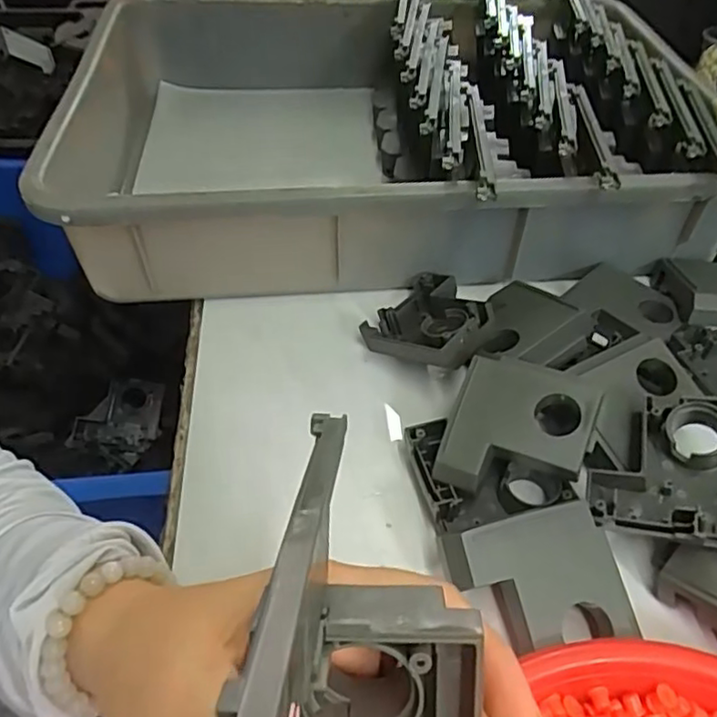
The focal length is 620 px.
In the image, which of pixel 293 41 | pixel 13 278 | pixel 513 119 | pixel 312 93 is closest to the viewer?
pixel 513 119

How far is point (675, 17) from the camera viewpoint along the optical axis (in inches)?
29.37

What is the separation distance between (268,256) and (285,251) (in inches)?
0.50

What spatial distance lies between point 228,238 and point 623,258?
0.292 meters

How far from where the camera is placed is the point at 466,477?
32.8 cm

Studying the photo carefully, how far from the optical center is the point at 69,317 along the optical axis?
78.6 cm

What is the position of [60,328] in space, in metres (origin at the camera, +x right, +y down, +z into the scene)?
(-0.370, -0.038, 0.788)

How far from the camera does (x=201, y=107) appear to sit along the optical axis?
67.6 cm

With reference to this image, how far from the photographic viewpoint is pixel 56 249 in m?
0.809

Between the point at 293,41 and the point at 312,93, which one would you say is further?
the point at 312,93

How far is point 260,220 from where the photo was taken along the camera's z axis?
0.395 metres

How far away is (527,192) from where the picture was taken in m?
0.392

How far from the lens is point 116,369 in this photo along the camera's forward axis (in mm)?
728

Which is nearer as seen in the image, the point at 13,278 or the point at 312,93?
the point at 312,93

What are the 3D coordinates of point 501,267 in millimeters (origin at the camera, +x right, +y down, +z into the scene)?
(106, -68, 450)

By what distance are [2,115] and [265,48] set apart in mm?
454

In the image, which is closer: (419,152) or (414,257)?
(414,257)

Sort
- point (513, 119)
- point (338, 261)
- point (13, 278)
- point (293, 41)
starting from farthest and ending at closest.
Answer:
point (13, 278) → point (293, 41) → point (513, 119) → point (338, 261)

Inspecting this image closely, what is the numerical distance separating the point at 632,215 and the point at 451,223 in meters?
0.130

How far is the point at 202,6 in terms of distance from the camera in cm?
58.6

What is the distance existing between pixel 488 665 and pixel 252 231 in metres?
0.312

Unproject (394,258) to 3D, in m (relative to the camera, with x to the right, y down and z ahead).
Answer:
(0.026, -0.072, 0.437)

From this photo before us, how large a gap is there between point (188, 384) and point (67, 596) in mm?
213
